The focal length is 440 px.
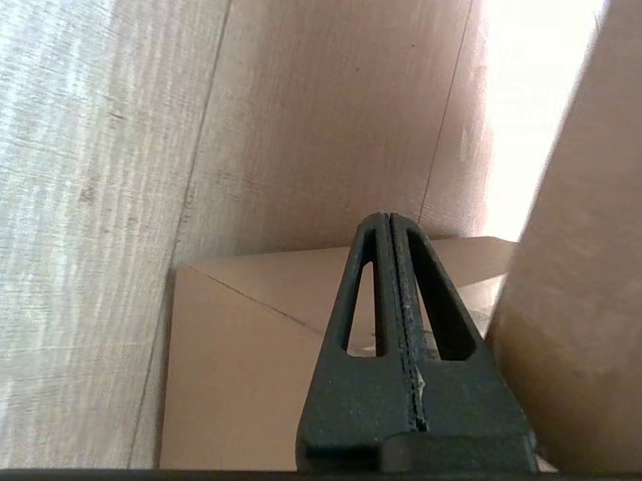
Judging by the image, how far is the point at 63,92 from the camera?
0.18 m

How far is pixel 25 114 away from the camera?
0.566ft

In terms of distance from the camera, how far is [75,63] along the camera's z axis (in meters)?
0.18

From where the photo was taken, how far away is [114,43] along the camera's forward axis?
0.18m
